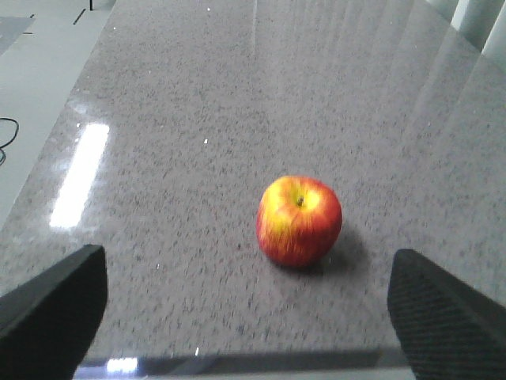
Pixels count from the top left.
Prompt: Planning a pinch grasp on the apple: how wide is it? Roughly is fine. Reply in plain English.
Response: roughly 7 cm

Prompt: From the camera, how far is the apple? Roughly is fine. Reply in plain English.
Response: Close to 30 cm.

